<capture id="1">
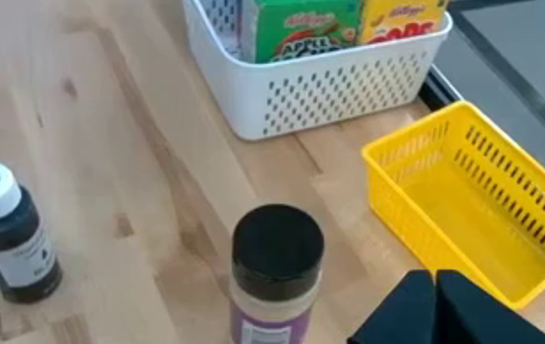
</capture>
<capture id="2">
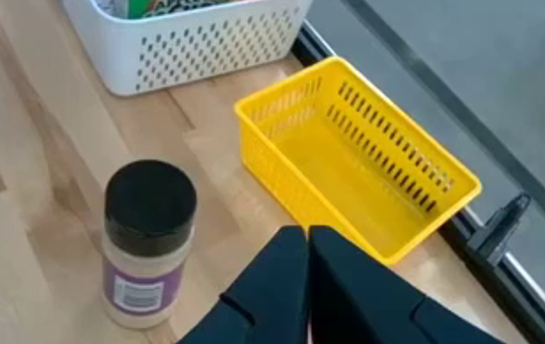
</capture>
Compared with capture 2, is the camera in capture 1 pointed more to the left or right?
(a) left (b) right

(a) left

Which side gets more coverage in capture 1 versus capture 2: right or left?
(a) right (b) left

(b) left

